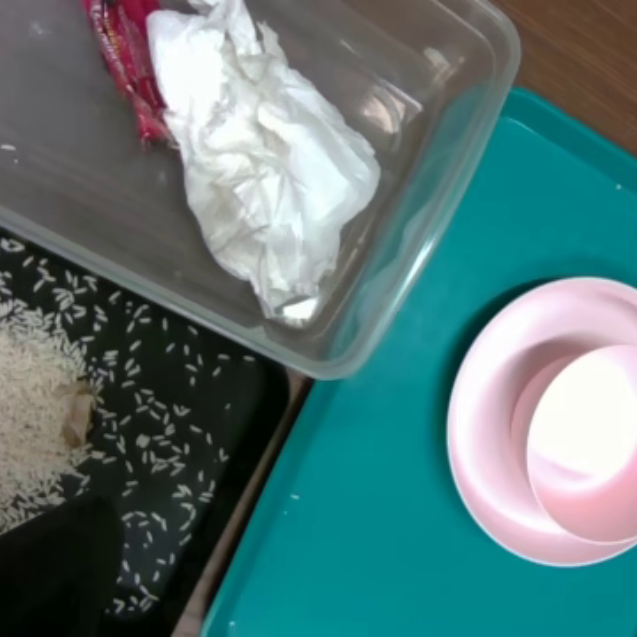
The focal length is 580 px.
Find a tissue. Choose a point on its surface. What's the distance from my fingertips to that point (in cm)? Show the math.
Where the fingertips would meet: pixel (393, 523), depth ≈ 9.5 cm
Tissue: pixel (280, 165), depth ≈ 30.0 cm
Forward = object depth - fingertip depth = 30.0 - 9.5 = 20.5 cm
Right of the fingertips ≈ -6.1 cm
Down from the fingertips ≈ -11.5 cm
Straight-line distance = sqrt(forward^2 + right^2 + down^2) = sqrt(20.5^2 + (-6.1)^2 + (-11.5)^2) = 24.3 cm
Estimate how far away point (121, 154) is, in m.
0.312
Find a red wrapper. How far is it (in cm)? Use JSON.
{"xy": [122, 27], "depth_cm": 27.1}
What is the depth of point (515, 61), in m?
0.261
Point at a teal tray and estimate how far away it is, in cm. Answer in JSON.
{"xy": [367, 558], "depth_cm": 35.9}
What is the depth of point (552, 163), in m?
0.379
